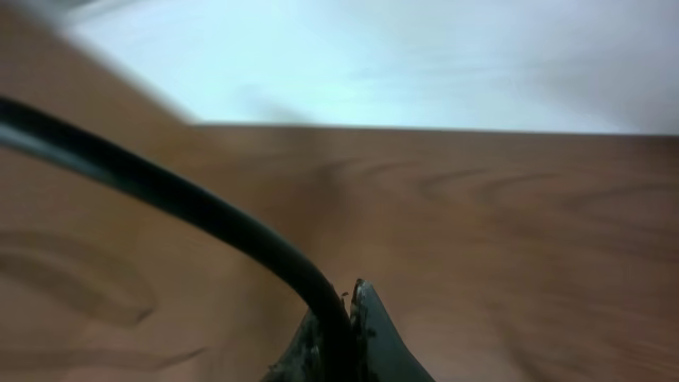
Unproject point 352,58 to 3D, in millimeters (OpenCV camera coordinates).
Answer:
(23, -183, 483)

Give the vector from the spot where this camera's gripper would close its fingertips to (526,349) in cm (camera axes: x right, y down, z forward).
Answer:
(22.5, 15.4, 30.8)

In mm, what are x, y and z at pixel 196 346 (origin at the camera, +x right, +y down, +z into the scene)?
(-263, 296, 644)

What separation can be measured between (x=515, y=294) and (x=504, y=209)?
0.12 m

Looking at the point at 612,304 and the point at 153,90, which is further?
the point at 153,90

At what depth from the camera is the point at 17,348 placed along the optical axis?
0.73m

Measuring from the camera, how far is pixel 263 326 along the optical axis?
0.59 metres

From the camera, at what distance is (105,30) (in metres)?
0.64

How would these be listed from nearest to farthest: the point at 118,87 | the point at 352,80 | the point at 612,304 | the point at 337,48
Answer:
1. the point at 612,304
2. the point at 337,48
3. the point at 352,80
4. the point at 118,87

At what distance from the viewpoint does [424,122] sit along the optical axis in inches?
22.61

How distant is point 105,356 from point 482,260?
2.685 feet

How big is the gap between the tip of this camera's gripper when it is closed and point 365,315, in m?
0.02

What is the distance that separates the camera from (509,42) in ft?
1.22

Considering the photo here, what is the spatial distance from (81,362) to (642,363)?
1034 mm

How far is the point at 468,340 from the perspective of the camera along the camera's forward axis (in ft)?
1.43

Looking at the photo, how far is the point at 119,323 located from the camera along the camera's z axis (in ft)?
2.56

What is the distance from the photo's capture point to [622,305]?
37.8cm

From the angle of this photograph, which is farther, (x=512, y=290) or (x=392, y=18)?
(x=512, y=290)

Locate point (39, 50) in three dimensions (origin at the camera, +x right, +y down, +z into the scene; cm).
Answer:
(-60.3, -28.3, 69.4)

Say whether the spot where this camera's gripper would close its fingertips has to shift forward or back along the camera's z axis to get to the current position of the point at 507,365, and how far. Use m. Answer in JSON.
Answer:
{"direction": "forward", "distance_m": 0.310}

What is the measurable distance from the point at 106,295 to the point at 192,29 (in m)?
0.69

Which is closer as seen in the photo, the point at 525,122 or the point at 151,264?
the point at 525,122

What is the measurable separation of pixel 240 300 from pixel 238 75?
0.42 metres

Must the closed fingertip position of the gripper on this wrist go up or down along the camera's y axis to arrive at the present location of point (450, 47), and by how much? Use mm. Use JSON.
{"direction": "up", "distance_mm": 203}

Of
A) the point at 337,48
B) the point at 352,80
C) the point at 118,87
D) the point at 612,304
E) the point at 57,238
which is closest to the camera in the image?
the point at 612,304

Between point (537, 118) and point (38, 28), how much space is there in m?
0.93

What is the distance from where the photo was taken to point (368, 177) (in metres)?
0.61
